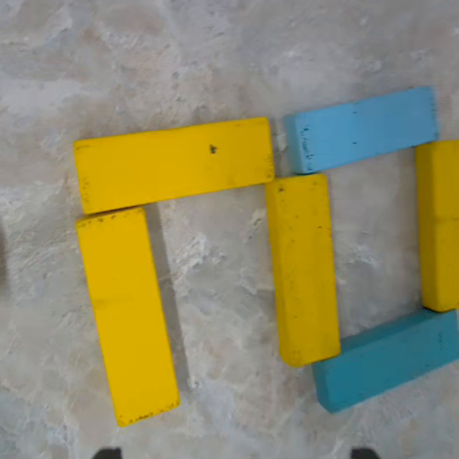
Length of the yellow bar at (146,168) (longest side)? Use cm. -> It comes to about 9.0 cm.
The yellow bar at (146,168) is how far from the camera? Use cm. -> That's 21.5 cm.
